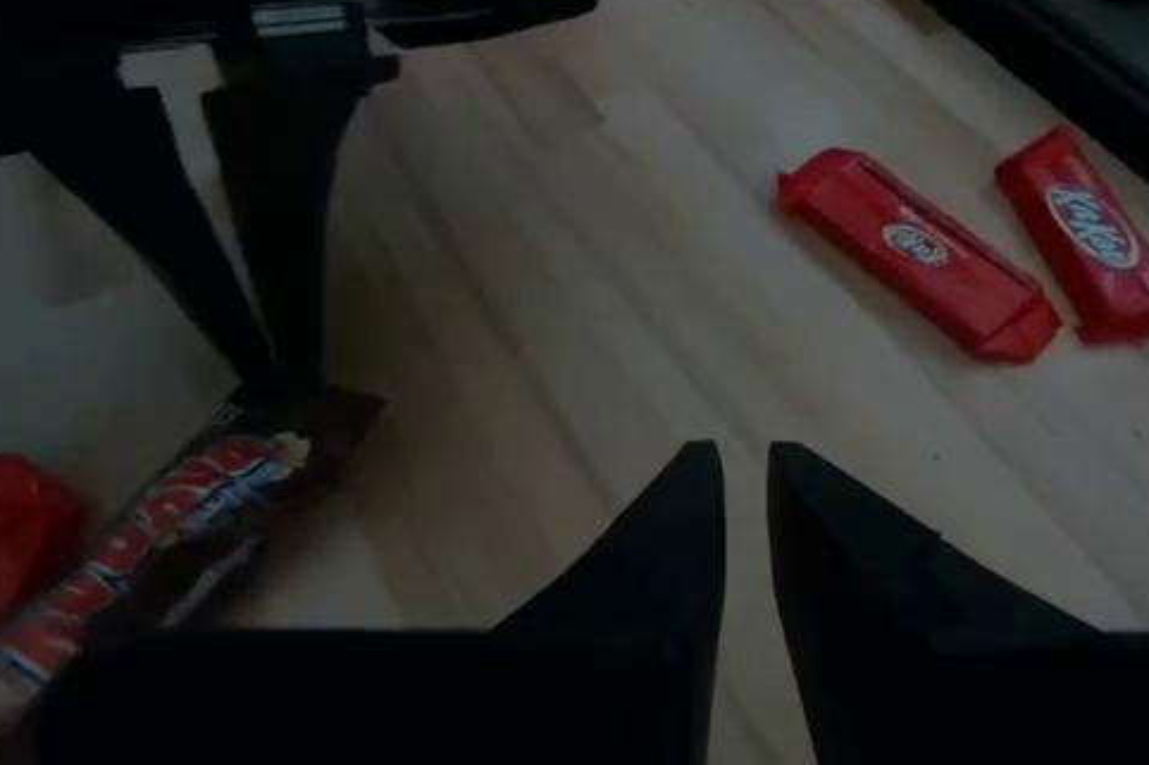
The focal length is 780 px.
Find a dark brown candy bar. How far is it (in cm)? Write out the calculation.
Location: (253, 468)
Opposite edges: (111, 527), (193, 610)
Apparent size = √((193 − 111)² + (610 − 527)²) = 117 px
Physical size ≈ 2.2 cm
Depth = focal length × physical size / apparent size = 780 × 2.2 / 117 = 14.7 cm
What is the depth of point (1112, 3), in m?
1.890
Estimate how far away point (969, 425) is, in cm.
20.7
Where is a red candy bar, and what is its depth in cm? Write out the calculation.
Location: (916, 249)
Opposite edges: (805, 164), (1043, 348)
Apparent size = √((1043 − 805)² + (348 − 164)²) = 301 px
Physical size ≈ 8.9 cm
Depth = focal length × physical size / apparent size = 780 × 8.9 / 301 = 23.1 cm
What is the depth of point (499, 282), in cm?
21.6
